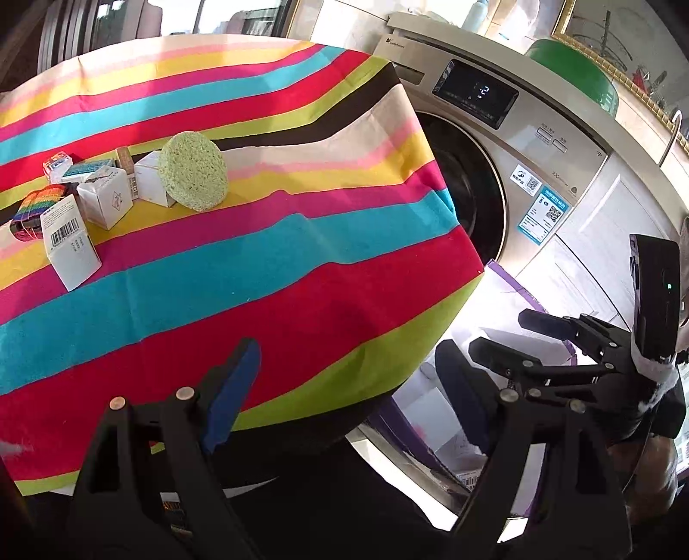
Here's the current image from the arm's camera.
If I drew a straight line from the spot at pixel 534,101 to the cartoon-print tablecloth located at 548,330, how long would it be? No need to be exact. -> not in the image
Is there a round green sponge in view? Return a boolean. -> true
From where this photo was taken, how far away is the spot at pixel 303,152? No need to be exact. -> 339 mm
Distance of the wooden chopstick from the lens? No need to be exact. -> no wooden chopstick in view
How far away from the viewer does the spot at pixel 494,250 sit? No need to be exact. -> 476 mm
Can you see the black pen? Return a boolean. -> false
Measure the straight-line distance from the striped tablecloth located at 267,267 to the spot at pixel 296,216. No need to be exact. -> 65 mm
